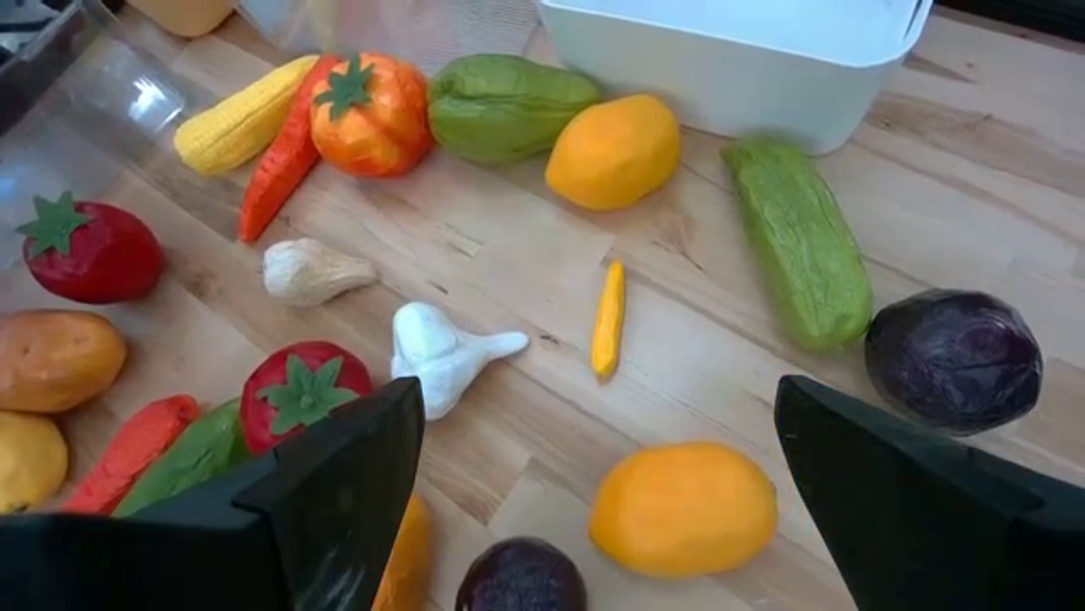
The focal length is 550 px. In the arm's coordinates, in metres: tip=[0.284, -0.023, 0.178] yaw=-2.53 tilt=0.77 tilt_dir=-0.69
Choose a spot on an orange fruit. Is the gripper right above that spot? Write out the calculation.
Orange fruit: pixel (682, 506)
Spot straight below the gripper: (653, 470)
Error right in the image ≈ 0.010 m
Error up in the image ≈ -0.015 m
Image right, in the arm's axes = (cos(yaw), sin(yaw)) = (cos(-2.53), sin(-2.53)) = (-0.819, -0.574)
Image up, in the arm's axes = (-sin(yaw), cos(yaw)) = (0.574, -0.819)
Move = error right · image right + error up · image up = 0.010 · (-0.819, -0.574) + (-0.015) · (0.574, -0.819) = (-0.017, 0.007) m
Goal = tip + move = (0.284, -0.023) + (-0.017, 0.007) = (0.267, -0.016) m
Distance to move = √((-0.017)² + 0.007²) = 0.018 m
Lined up (within 0.02 m)? 0.018 < 0.02, so yes
